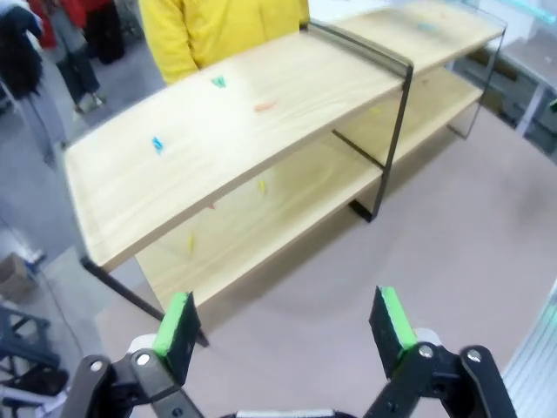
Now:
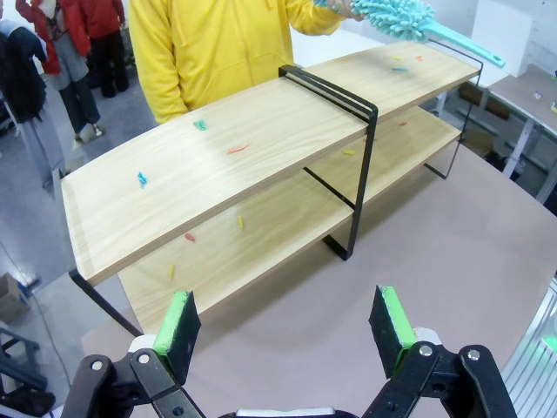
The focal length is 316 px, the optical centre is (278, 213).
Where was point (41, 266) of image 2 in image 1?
[47, 241]
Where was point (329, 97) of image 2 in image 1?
[360, 51]
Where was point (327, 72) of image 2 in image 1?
[353, 27]
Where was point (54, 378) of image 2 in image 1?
[67, 354]
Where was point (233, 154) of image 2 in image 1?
[258, 113]
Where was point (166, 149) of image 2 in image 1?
[182, 110]
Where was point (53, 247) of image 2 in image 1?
[59, 221]
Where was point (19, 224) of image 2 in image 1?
[23, 201]
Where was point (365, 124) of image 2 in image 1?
[401, 80]
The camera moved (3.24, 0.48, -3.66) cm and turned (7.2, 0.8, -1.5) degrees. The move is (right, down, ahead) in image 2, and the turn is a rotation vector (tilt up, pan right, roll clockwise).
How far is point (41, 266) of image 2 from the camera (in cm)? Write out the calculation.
Same point in image 1: (47, 241)
Lens distortion: too large to triangulate
Depth by eye ≈ 173.5 cm
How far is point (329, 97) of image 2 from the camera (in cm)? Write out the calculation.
Same point in image 1: (360, 51)
Lens distortion: too large to triangulate
Depth by eye ≈ 44.7 cm
